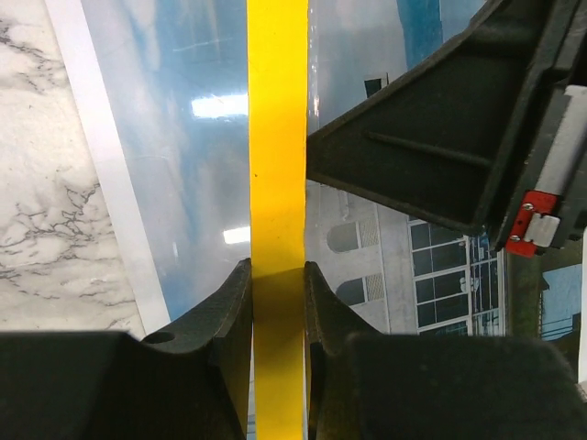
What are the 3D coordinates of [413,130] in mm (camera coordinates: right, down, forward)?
(42, -34, 128)

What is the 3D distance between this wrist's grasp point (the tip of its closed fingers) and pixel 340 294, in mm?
77

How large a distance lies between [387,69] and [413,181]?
8.9 cm

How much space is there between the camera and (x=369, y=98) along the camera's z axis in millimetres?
135

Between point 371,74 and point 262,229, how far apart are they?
0.113 metres

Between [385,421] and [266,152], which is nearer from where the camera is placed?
[385,421]

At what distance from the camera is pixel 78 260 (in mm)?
188

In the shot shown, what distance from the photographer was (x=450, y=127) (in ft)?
0.400

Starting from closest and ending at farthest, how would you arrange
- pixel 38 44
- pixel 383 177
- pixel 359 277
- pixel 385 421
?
pixel 385 421 < pixel 383 177 < pixel 38 44 < pixel 359 277

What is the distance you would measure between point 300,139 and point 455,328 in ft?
0.591

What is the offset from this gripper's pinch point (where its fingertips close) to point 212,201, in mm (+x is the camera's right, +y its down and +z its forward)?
(-38, -31, 41)

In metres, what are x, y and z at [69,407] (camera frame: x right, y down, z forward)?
(-0.019, 0.016, 0.030)

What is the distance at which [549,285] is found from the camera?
243 mm

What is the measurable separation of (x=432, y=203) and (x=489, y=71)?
46 millimetres

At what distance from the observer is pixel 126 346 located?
0.112 feet

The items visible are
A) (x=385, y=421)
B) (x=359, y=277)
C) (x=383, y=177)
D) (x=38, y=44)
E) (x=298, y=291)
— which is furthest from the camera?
(x=359, y=277)

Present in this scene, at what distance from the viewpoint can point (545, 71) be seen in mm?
99

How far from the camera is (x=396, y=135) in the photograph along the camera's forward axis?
0.432 feet

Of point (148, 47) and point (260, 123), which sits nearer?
point (260, 123)

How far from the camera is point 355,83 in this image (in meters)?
0.189

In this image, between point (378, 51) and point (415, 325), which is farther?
point (415, 325)

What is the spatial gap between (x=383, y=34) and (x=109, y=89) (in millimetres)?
140

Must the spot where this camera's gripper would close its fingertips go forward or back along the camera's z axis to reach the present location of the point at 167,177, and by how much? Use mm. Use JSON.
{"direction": "forward", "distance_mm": 34}

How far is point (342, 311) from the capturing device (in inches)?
3.61

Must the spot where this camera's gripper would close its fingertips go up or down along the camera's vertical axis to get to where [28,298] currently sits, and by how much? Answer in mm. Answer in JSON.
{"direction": "down", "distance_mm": 20}

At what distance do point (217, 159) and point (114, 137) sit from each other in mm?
51

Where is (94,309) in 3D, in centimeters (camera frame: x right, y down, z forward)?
(-11.1, 4.7, 19.5)
